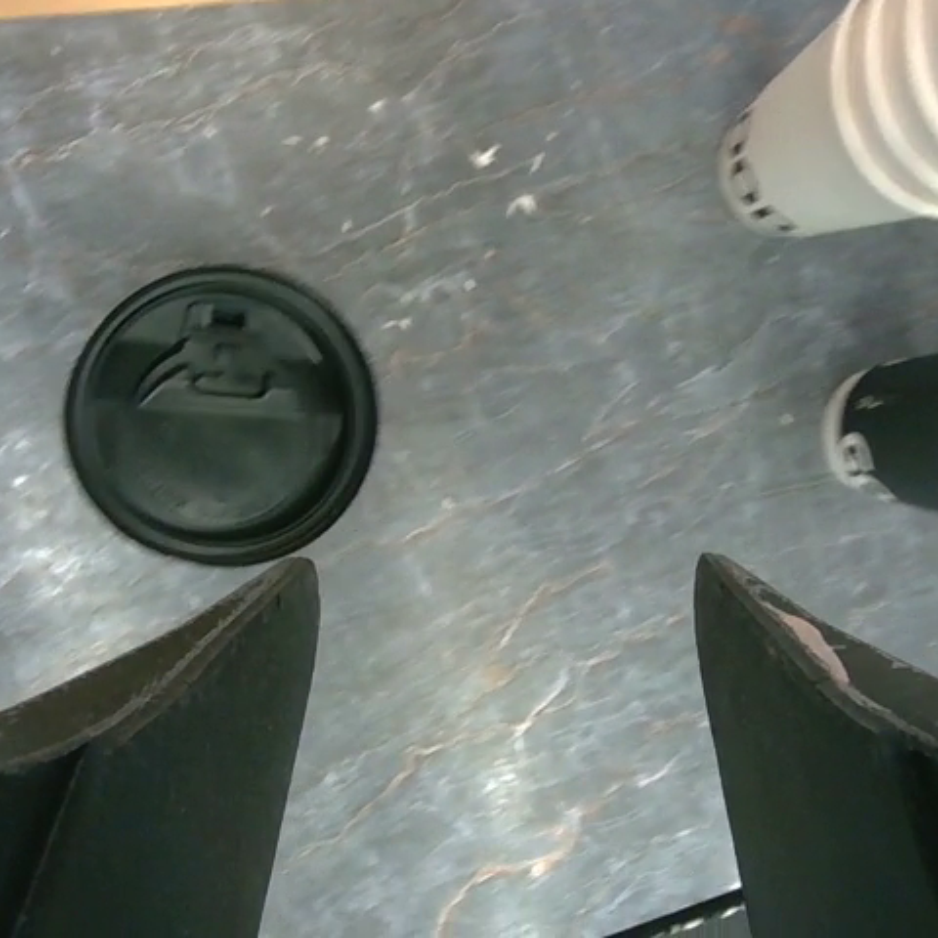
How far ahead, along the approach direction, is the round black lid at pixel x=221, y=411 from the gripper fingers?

Around 104 millimetres forward.

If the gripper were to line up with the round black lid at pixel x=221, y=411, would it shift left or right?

Should be left.

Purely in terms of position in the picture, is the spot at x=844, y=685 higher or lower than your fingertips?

The spot at x=844, y=685 is lower in the picture.

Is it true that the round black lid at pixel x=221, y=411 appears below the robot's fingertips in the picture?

No.

